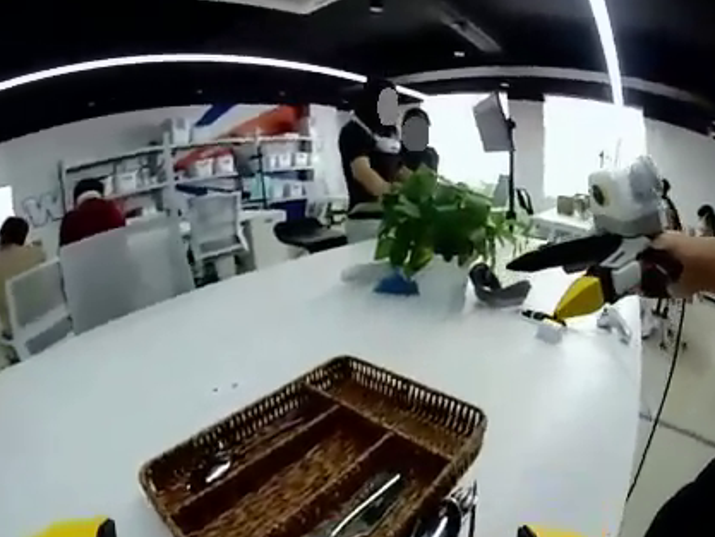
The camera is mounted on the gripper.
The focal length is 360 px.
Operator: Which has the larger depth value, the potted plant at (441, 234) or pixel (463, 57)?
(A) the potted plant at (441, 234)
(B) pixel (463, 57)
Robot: (B)
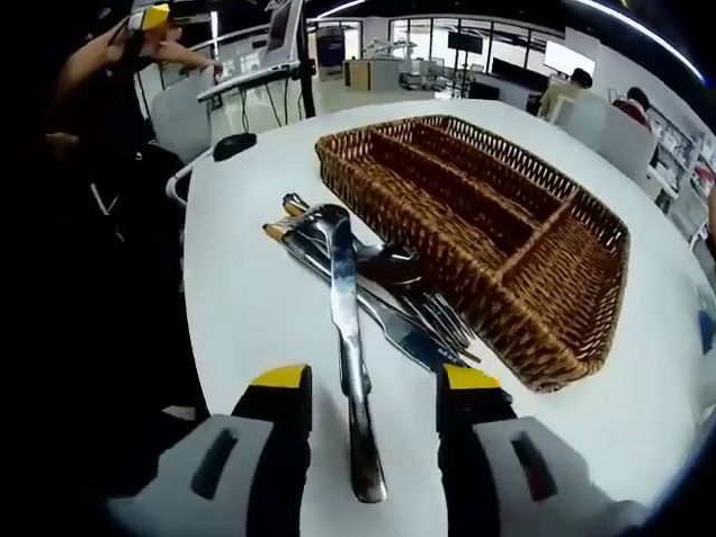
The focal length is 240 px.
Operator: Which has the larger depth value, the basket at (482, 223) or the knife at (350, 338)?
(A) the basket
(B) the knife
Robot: (A)
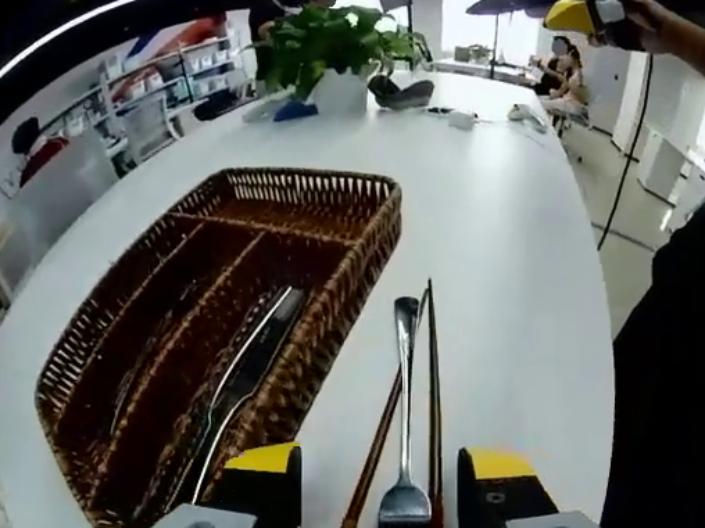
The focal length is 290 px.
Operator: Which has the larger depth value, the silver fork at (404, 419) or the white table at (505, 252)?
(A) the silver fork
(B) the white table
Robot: (B)
